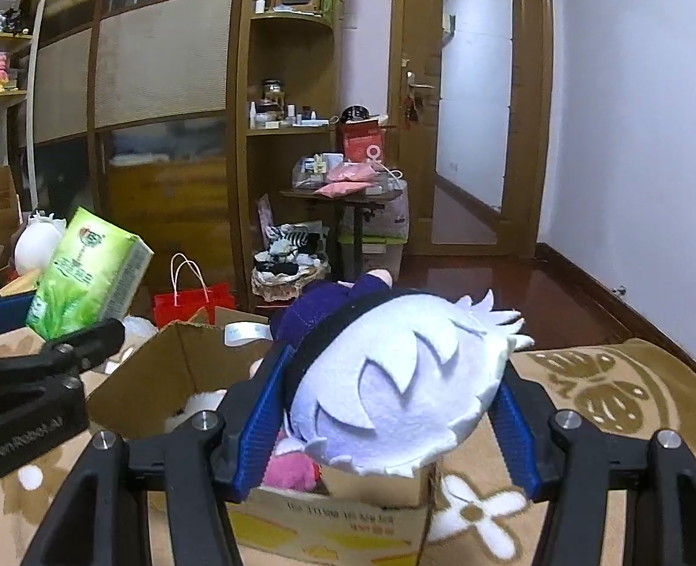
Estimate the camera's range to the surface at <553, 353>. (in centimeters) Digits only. 42.2
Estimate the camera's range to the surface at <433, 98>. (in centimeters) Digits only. 164.7
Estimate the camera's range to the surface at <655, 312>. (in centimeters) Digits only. 102.9
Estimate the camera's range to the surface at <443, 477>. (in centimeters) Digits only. 27.7
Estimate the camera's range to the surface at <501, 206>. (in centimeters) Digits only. 188.4
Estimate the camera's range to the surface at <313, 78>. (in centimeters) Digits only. 132.0
